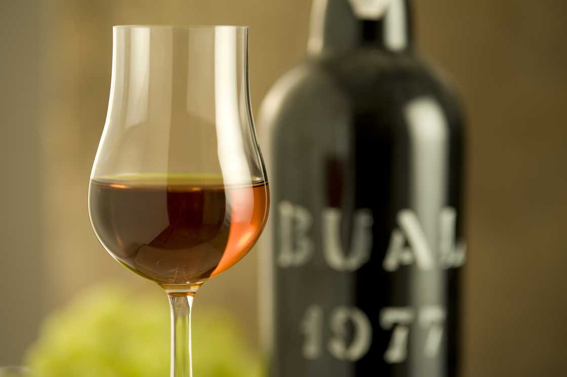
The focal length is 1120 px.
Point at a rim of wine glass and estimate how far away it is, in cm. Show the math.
Location: (181, 27)
Edge pixels: (112, 27), (248, 27)
Apparent size = 248 − 112 = 136 px
Real size ≈ 4.7 cm
Distance = focal length × real size / apparent size = 1120 × 4.7 / 136 = 38.7 cm
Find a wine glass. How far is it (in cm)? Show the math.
Location: (179, 161)
Edge pixels: (176, 374), (179, 28)
Apparent size = √((179 − 176)² + (374 − 28)²) = 346 px
Real size ≈ 11.9 cm
Distance = focal length × real size / apparent size = 1120 × 11.9 / 346 = 38.5 cm
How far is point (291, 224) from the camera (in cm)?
50.8
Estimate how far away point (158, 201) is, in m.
0.379
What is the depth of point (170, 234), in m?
0.379
